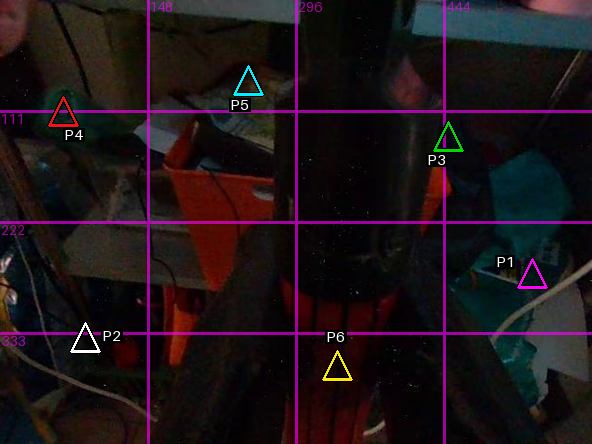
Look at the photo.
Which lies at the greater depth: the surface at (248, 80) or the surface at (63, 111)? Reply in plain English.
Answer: The surface at (248, 80) is deeper.
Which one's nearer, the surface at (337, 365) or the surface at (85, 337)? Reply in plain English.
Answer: The surface at (337, 365).
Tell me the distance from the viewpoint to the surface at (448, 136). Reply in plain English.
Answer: Around 48.3 cm.
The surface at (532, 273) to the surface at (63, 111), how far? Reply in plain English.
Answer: approx 65.4 cm
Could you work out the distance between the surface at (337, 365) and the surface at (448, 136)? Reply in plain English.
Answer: approx 47.4 cm
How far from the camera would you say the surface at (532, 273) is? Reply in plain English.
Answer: That's 54.9 cm.
